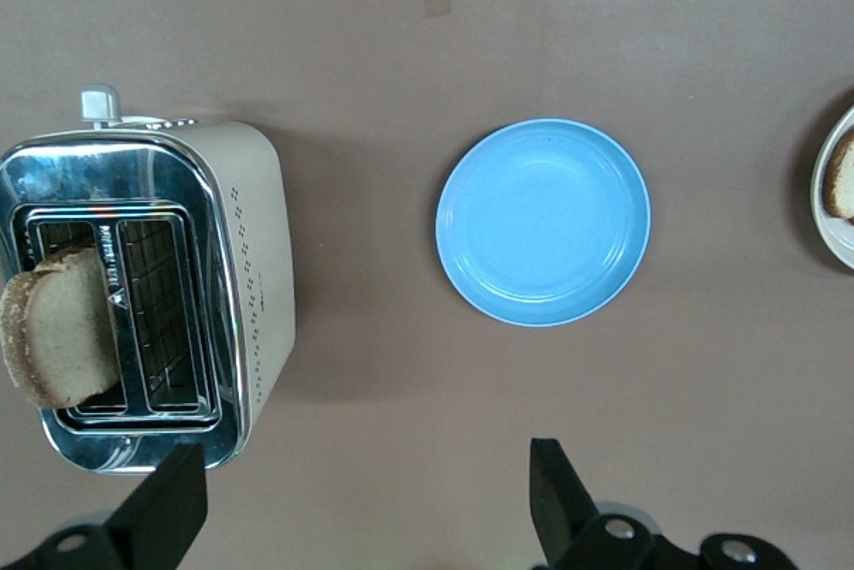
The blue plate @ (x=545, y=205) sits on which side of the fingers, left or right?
Right.
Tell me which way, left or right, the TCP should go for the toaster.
Left.
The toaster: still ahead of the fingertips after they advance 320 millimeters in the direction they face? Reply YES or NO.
NO.
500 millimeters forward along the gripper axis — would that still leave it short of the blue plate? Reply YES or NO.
NO.
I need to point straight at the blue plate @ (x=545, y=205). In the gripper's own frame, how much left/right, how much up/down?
142 millimeters right, 67 millimeters up.
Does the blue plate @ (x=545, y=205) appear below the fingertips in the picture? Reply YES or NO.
NO.
